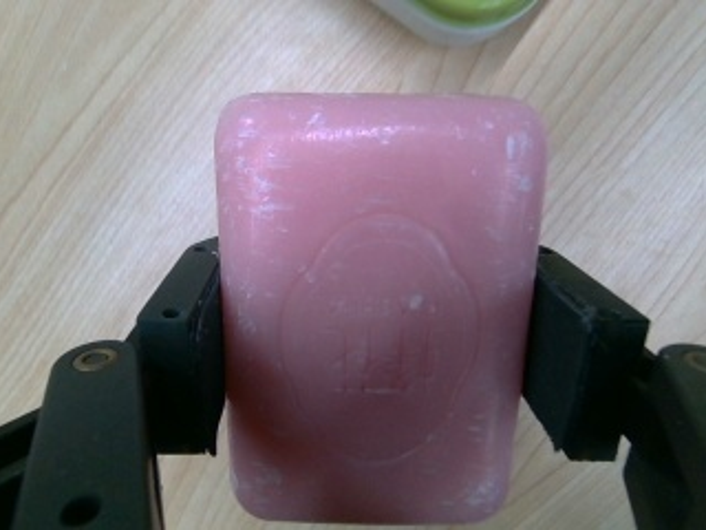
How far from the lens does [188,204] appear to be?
167mm

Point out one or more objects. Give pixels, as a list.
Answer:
- green dish [457, 12]

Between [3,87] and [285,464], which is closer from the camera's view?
[285,464]

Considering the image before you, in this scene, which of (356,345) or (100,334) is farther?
(100,334)

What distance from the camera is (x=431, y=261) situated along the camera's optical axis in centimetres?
7.9

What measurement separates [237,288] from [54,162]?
5.07 inches

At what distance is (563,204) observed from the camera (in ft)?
0.557

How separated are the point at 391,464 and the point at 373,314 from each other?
30 millimetres

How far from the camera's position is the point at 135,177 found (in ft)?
0.543

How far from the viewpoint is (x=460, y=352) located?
0.083 meters

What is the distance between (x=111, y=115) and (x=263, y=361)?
12.7 centimetres

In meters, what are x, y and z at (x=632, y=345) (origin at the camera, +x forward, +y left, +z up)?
(0.074, -0.041, -0.012)

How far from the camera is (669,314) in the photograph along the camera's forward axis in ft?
0.581

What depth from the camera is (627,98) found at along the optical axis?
164mm

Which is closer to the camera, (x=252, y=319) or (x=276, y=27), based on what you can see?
(x=252, y=319)

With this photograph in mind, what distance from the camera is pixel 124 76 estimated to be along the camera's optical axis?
6.30 inches

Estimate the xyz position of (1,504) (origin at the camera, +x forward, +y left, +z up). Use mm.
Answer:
(59, 46, -32)

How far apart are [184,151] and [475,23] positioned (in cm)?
10.2
